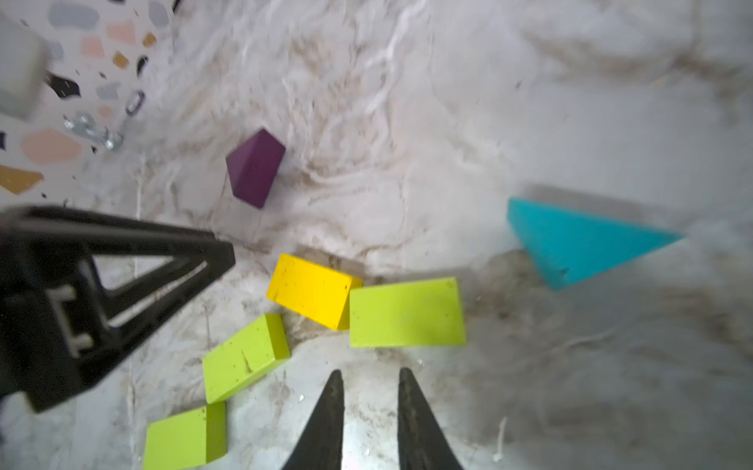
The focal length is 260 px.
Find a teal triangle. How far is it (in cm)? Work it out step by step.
Pixel: (576, 245)
Endpoints: (581, 280), (596, 216)
Apparent span = sqrt((596 - 581)^2 + (280 - 216)^2) = 66 px
Real span ≈ 2.5 cm
Depth = focal length * real span / apparent span = 260 * 2.5 / 66 = 9.8 cm
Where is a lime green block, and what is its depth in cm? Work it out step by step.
Pixel: (411, 314)
Endpoints: (350, 314), (461, 311)
Apparent span = sqrt((461 - 350)^2 + (314 - 311)^2) = 111 px
Real span ≈ 5.9 cm
Depth = focal length * real span / apparent span = 260 * 5.9 / 111 = 13.8 cm
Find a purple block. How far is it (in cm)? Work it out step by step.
Pixel: (255, 160)
Endpoints: (238, 198), (266, 130)
Apparent span = sqrt((266 - 238)^2 + (198 - 130)^2) = 74 px
Real span ≈ 5.6 cm
Depth = focal length * real span / apparent span = 260 * 5.6 / 74 = 19.7 cm
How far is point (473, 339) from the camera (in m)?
0.134
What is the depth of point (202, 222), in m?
0.253
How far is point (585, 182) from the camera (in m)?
0.134
